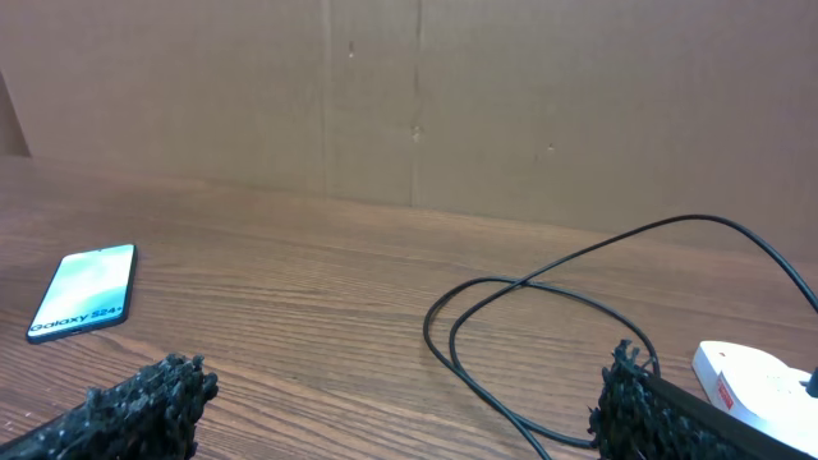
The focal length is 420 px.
So is the white adapter left of the fingers, or right of them?

Right

Is the phone left or right of the gripper, and by how much?

Left: 12.5 inches

How far is the white adapter displaced vertically from the end effector's aim, in the end effector frame?

Down: 6.2 inches

Is the gripper going to be short of the white adapter even after moving 15 inches in the direction it points? Reply YES or NO.

NO

